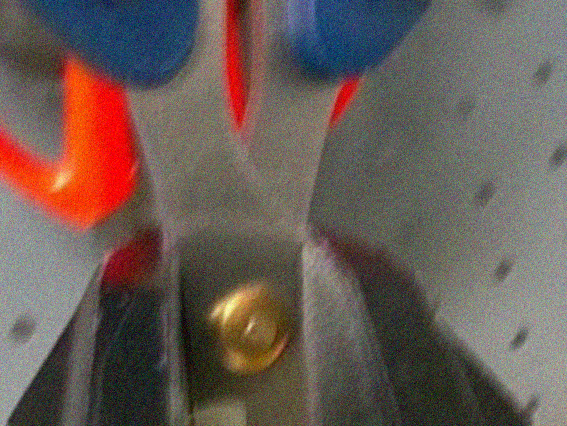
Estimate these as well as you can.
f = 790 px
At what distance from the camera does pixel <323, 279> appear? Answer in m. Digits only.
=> 0.087
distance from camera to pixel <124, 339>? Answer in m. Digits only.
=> 0.071
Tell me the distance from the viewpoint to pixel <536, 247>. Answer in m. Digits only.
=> 0.255
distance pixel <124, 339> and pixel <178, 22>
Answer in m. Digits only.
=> 0.032
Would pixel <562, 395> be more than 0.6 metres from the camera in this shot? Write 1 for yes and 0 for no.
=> 0
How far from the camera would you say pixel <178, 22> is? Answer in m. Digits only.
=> 0.078
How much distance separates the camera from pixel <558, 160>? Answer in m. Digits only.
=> 0.246
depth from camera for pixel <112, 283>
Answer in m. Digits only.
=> 0.078
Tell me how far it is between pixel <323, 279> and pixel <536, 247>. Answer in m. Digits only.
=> 0.183
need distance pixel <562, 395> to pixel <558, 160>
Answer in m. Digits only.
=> 0.091
